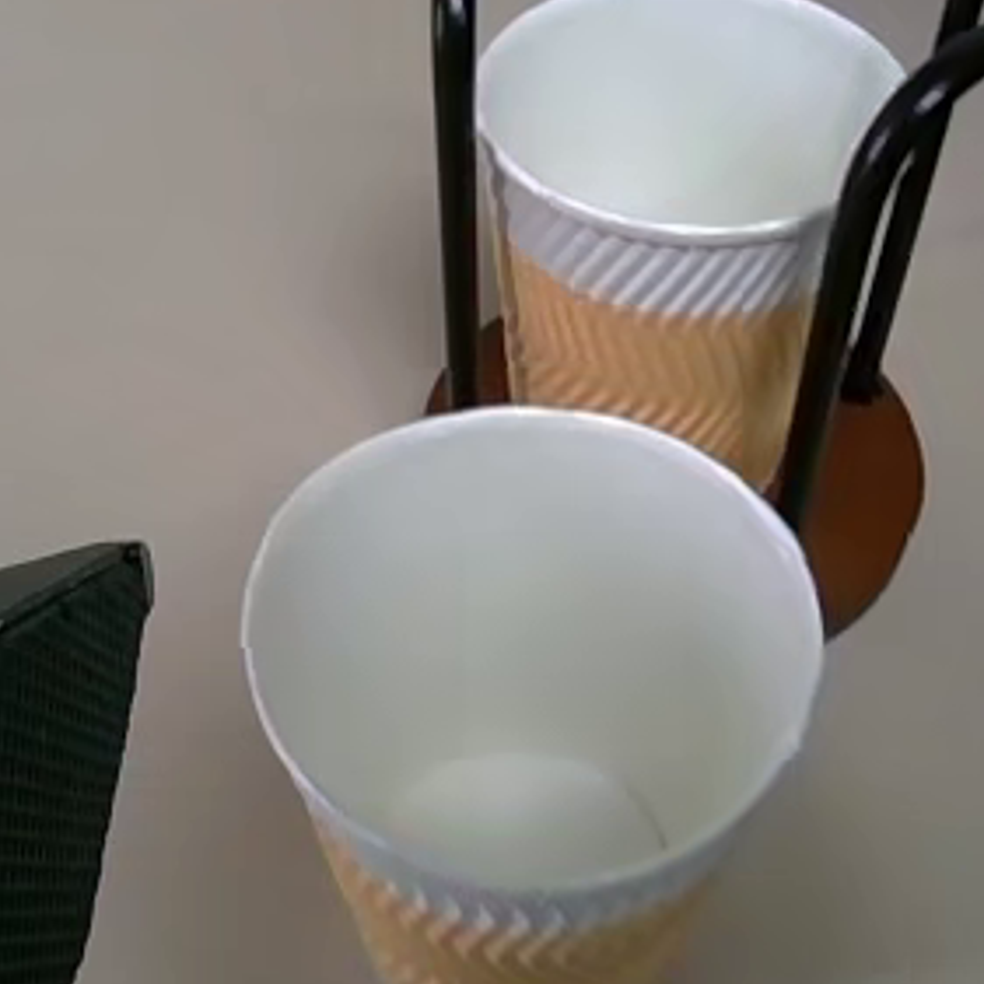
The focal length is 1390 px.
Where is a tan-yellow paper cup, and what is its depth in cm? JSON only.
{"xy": [537, 628], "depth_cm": 22.2}
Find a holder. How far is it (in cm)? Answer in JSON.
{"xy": [856, 506], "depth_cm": 28.1}
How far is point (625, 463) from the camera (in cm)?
19.8
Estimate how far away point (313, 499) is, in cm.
18.7
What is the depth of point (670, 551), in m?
0.20
